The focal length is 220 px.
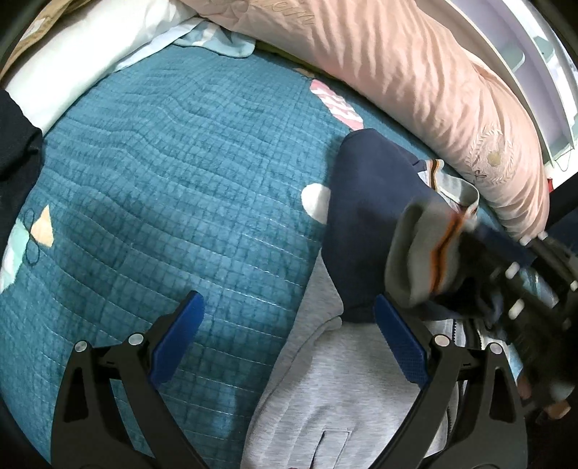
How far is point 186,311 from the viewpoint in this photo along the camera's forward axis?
8.8 cm

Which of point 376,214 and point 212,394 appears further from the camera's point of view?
point 376,214

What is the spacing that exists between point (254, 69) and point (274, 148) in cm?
15.4

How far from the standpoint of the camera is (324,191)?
18.5 centimetres

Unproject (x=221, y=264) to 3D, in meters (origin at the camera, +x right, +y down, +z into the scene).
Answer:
(-0.040, 0.018, 0.129)

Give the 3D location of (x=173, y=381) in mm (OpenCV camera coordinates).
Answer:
(-64, 82, 90)

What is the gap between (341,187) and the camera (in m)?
0.17

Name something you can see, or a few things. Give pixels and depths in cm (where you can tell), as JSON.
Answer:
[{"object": "teal bedspread", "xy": [181, 180], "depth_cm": 14.0}, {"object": "white pillow", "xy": [83, 54]}, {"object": "cuff", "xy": [419, 260]}, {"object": "long pink pillow", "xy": [415, 79], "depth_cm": 20.7}]

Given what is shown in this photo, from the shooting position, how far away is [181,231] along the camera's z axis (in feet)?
0.42

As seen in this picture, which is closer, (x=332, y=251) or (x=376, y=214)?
(x=332, y=251)

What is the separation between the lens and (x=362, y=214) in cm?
16.2

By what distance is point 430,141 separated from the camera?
0.961 feet

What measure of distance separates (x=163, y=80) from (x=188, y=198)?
0.537 ft

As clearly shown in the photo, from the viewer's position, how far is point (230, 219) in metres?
0.14

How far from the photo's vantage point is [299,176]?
0.595ft

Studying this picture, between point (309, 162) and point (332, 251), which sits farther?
point (309, 162)

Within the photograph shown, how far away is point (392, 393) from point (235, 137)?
243mm

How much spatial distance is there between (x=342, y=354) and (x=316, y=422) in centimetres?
5.0
